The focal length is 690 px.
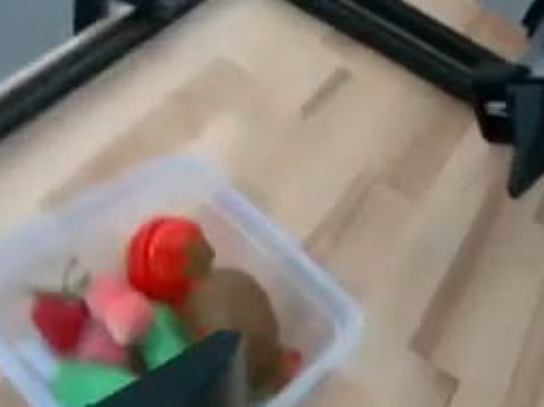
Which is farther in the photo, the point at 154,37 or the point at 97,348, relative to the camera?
the point at 154,37

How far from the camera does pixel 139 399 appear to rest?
0.080m

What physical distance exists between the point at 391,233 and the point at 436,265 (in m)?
0.045

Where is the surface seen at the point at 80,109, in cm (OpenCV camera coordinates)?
(-15.5, -7.6, 58.8)

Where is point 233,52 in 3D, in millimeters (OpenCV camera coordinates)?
(-35, -145, 682)

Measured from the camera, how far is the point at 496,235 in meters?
0.593

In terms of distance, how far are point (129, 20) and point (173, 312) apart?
34.1 cm

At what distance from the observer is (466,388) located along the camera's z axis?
48.1 cm

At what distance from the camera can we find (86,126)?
57.6cm

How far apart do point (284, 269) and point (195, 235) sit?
88 millimetres

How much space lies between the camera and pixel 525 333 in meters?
0.524

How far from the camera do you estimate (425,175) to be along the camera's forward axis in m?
0.623

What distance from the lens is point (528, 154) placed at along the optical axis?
1.478ft

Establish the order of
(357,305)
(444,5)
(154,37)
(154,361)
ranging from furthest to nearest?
(444,5)
(154,37)
(357,305)
(154,361)

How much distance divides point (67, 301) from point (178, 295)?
76 mm

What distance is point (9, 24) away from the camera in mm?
1963

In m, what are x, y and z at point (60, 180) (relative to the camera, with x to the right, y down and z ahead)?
(-0.155, -0.016, 0.533)

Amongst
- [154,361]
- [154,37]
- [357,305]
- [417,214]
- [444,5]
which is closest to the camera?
[154,361]

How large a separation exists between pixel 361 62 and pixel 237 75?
5.45 inches

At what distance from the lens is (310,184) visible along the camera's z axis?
58.5 centimetres

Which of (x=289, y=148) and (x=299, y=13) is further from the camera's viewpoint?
(x=299, y=13)

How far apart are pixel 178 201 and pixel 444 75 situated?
1.093ft
